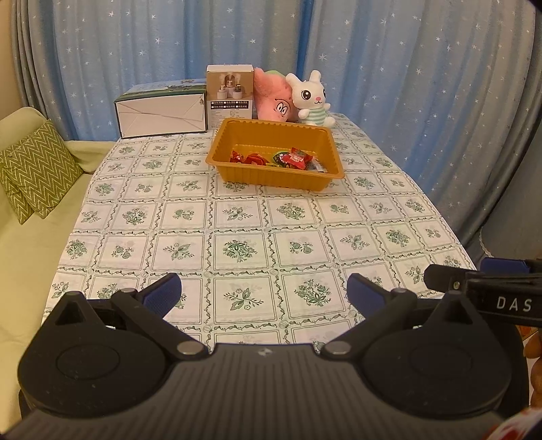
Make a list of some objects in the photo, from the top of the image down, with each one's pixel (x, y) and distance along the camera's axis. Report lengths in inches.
1. brown cardboard box: [229, 87], 24.9 in
2. white bunny plush toy: [309, 96], 25.8 in
3. pink plush toy: [273, 101], 27.0 in
4. white cardboard box: [163, 108], 24.4 in
5. orange plastic tray: [266, 138], 24.3 in
6. red snack packet: [235, 157], 21.8 in
7. red snack packet: [255, 158], 21.3 in
8. red snack packet: [296, 161], 19.9 in

